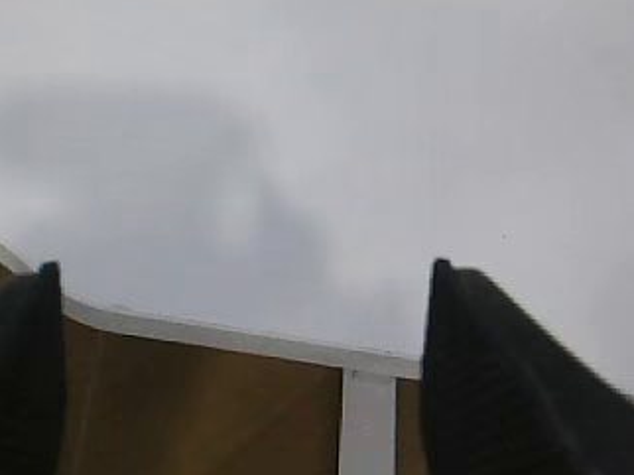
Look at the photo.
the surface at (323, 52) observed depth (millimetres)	416
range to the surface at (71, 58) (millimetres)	385
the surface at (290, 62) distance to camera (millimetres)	409
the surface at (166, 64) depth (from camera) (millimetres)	394
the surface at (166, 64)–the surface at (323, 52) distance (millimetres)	70
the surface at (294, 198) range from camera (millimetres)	380
